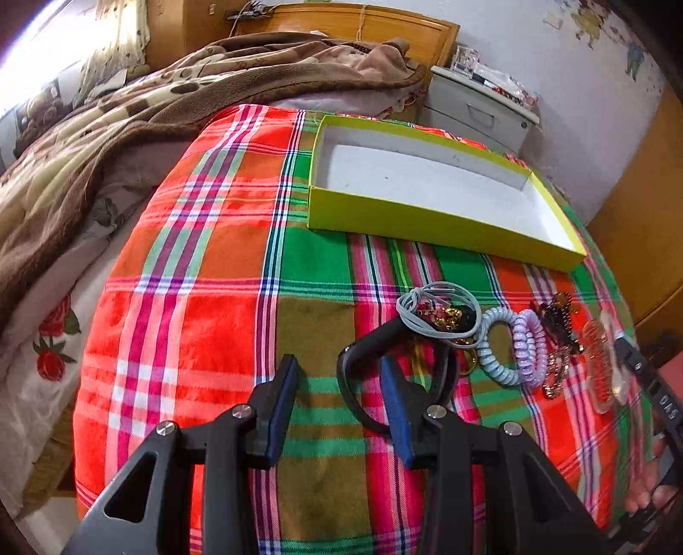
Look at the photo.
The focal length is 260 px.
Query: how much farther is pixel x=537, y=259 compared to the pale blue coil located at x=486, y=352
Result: About 52 millimetres.
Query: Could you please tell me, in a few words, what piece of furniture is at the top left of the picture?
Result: A bed with blankets
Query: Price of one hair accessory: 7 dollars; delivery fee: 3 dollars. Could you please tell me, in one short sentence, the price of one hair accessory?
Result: The price of one hair accessory is 7 dollars.
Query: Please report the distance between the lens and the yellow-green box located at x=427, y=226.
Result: About 167 millimetres.
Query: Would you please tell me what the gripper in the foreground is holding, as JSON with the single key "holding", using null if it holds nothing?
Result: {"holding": null}
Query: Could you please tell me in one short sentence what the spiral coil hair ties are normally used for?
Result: They are normally used to tie back or hold hair.
